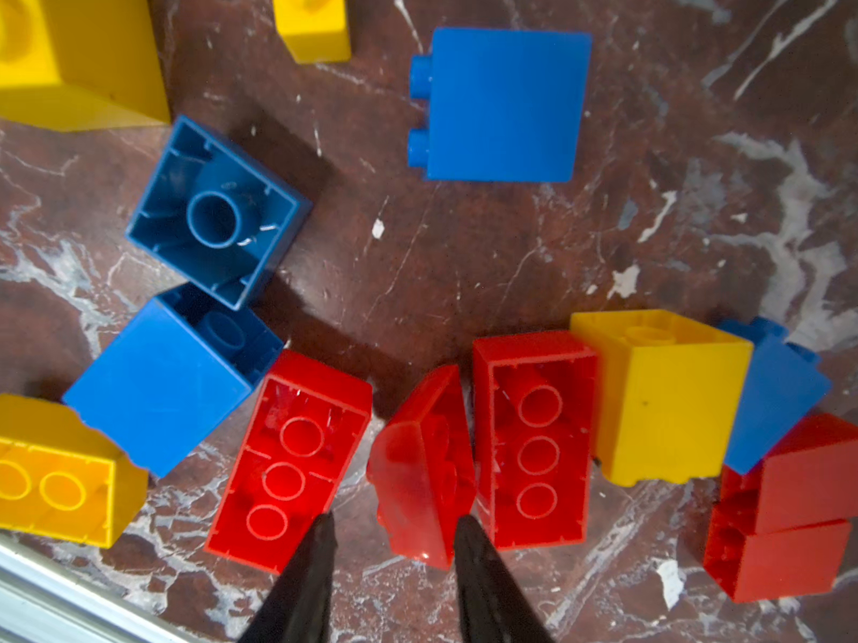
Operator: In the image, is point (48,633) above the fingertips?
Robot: No.
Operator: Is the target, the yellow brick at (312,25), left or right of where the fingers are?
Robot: Left for the yellow brick at (312,25).
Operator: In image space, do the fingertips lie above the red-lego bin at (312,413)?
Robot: No.
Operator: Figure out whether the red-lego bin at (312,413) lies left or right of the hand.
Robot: From what I can see, left.
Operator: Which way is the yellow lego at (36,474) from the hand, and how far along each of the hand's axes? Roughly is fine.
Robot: 109 mm left, 0 mm up and 15 mm forward in the hand's frame.
